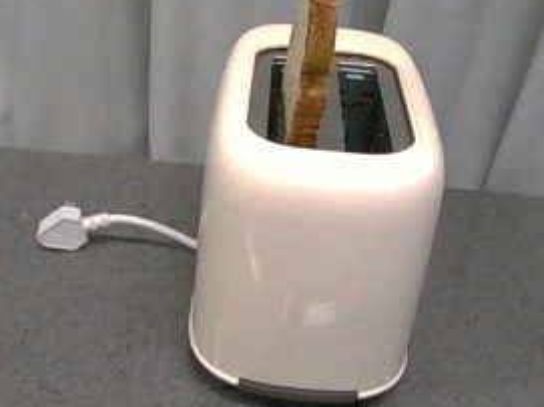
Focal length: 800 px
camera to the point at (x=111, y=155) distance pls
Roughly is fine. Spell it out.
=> twenty-nine inches
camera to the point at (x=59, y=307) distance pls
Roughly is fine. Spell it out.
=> twenty-one inches
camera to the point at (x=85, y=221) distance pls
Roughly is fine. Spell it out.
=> twenty-four inches
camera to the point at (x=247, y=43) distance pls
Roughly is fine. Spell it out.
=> twenty-one inches
